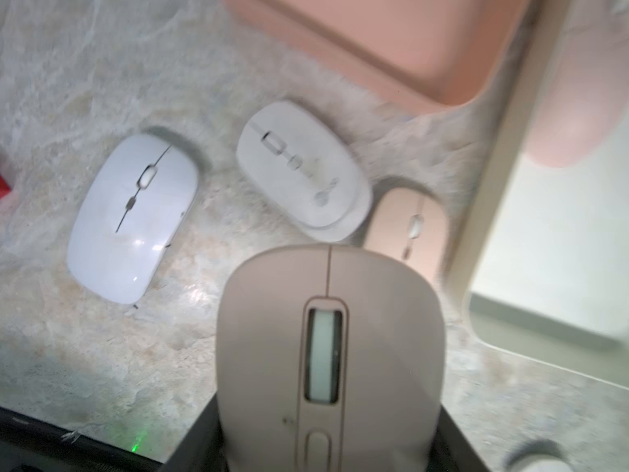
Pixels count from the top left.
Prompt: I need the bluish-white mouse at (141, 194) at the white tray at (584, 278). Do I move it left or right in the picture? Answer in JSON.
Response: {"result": "right"}

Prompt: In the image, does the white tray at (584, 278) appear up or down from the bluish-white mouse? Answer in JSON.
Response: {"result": "down"}

